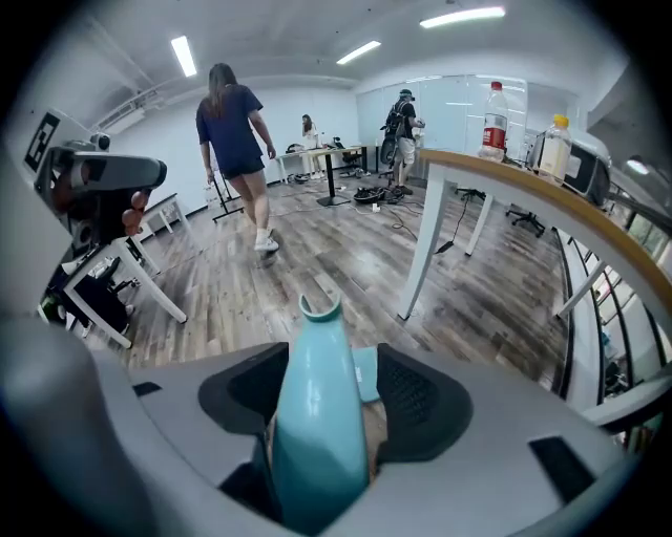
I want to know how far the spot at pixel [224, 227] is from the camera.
7.2 ft

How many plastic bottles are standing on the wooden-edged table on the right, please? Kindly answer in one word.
Two

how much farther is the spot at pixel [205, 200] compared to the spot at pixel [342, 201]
3.8 ft

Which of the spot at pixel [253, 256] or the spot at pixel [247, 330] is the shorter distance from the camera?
the spot at pixel [247, 330]

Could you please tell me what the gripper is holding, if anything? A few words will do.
A glossy teal bottle-shaped object

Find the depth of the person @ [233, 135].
2.8 ft

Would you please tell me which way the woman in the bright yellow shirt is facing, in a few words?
Her shirt is dark blue; she's facing away

